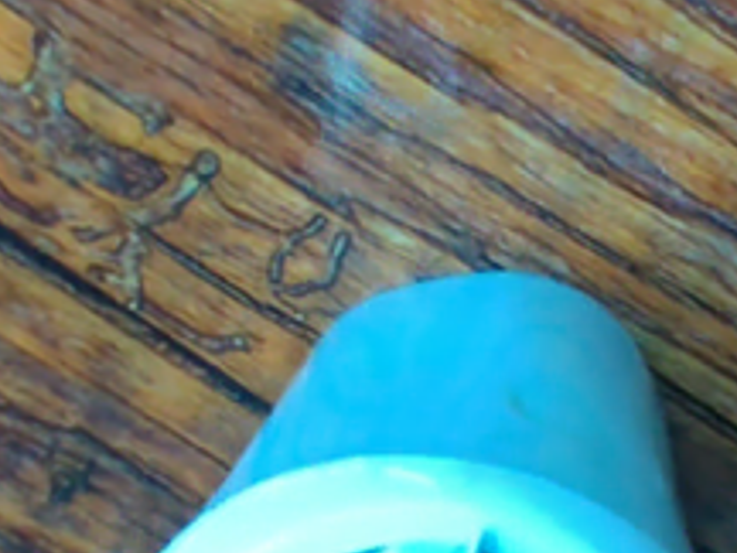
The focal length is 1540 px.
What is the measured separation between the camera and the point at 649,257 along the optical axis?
397mm

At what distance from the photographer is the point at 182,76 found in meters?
0.398

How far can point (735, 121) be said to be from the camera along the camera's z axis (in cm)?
38.0

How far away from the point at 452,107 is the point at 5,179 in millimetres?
122

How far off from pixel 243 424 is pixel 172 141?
0.275 ft

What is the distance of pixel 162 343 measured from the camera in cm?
42.8

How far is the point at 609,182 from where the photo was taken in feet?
1.283

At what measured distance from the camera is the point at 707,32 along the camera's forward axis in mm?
373

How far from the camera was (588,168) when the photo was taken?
1.280 feet

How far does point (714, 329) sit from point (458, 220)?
0.073 meters

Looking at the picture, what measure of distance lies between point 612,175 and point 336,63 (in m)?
0.076

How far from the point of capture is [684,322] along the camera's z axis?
0.402 m

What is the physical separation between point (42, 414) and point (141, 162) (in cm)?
8.4

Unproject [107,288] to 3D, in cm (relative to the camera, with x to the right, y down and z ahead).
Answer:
(-7.1, 0.3, 42.4)

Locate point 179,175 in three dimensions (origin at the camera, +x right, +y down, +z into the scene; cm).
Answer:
(-5.0, -2.6, 40.8)

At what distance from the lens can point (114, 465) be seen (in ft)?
1.462

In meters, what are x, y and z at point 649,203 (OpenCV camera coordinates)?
(0.072, -0.019, 0.391)
